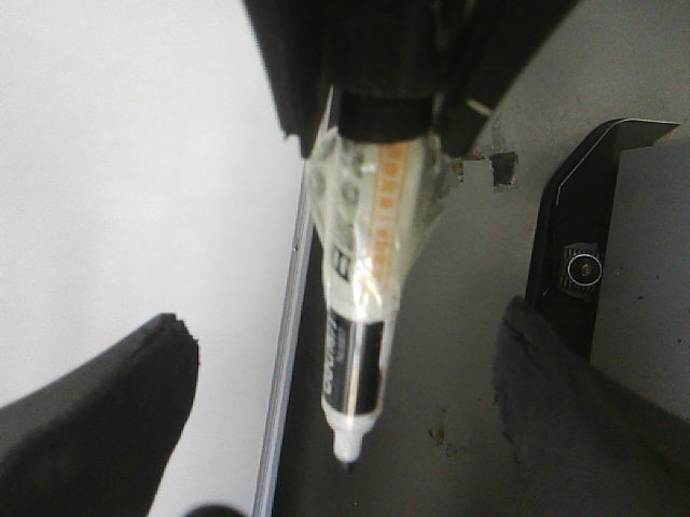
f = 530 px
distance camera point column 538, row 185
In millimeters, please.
Somewhere near 1014mm.
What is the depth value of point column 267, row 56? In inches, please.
Roughly 3.1in from the viewpoint.
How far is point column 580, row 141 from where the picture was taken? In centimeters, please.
Roughly 99.9cm from the viewpoint.
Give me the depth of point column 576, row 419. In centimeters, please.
About 8.4cm.
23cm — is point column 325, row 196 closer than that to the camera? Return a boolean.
True
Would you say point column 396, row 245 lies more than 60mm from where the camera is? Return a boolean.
True
